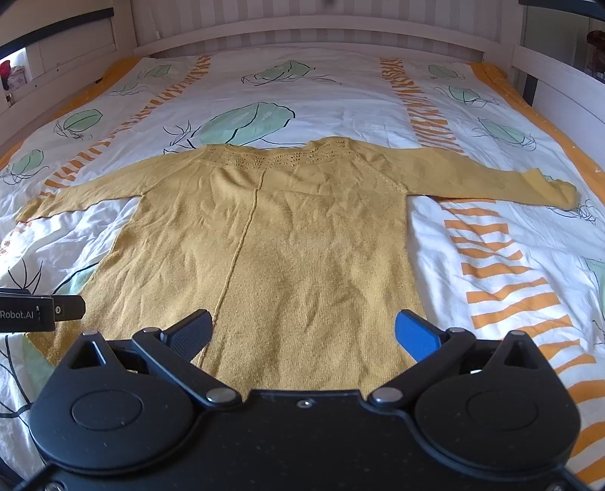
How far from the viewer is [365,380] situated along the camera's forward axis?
0.637 ft

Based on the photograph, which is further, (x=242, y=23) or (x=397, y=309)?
(x=242, y=23)

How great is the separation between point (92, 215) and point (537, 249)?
0.661m

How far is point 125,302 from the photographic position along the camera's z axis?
0.262 metres

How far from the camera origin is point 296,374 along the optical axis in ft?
0.676

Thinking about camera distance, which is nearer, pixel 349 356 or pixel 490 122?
pixel 349 356

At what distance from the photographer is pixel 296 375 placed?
20.5 centimetres

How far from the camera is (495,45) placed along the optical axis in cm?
79.6

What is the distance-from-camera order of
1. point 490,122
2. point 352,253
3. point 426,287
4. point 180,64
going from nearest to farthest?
point 426,287, point 352,253, point 490,122, point 180,64

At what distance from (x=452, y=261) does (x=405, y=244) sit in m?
0.055

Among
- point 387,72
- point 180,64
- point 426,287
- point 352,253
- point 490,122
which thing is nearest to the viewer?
point 426,287

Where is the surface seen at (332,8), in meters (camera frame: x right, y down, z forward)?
(0.118, -1.057, 0.903)

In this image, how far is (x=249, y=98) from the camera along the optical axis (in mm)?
721

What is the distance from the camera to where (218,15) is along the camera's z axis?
37.63 inches

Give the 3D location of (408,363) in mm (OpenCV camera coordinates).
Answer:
(81, 91, 199)

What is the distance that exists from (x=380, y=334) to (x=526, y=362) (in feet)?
0.532

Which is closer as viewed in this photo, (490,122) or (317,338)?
(317,338)

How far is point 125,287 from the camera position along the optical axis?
27.7 centimetres

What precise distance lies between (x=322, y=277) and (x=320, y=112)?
0.467 m

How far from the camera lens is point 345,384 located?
0.637 ft

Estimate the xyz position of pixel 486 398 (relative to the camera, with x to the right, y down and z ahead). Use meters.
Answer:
(0.041, 0.034, 0.048)

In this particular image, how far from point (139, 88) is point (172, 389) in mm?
1147

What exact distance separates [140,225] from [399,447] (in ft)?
1.314
